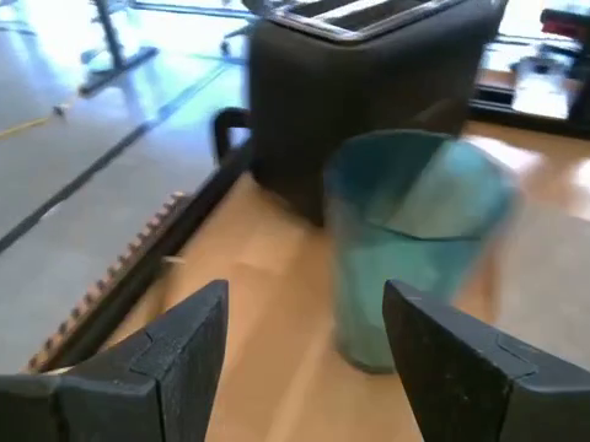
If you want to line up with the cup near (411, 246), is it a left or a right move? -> right
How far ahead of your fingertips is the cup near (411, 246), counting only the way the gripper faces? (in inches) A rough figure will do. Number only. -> 3
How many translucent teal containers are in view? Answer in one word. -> One
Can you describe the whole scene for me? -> Two black gripper fingers reach in from the bottom of the view toward a translucent teal cup on a wood-toned tabletop. Behind the cup is a black appliance with a shiny metallic top, which looks like a toaster. A grey floor is visible beyond the table's dark edge, with bright light in the background.
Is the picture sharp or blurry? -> Mostly blurry
